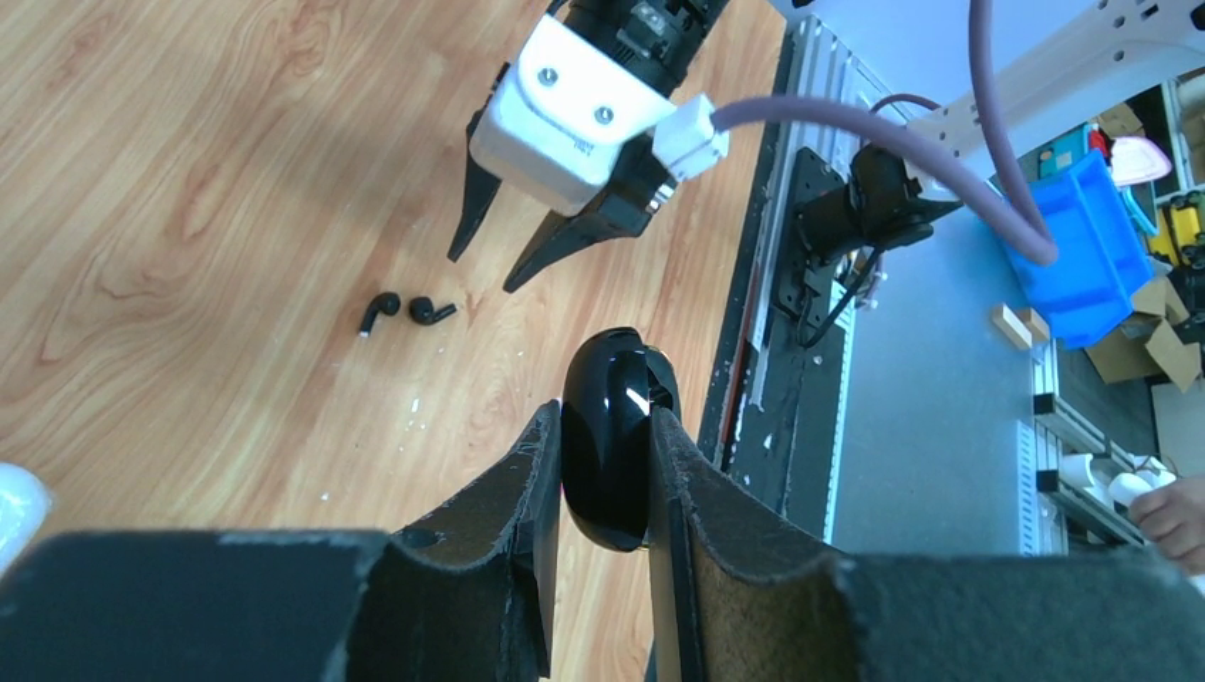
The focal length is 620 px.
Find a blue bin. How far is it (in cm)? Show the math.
Location: (1082, 290)
Endpoints: (1042, 179), (1112, 330)
Apparent size = sqrt((1112 - 1042)**2 + (330 - 179)**2) = 166 px
Physical size ~ 22.3 cm
Depth = focal length * physical size / apparent size = 620 * 22.3 / 166 = 83.3 cm
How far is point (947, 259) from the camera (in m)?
0.781
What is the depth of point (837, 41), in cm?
75.9
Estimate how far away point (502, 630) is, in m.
0.063
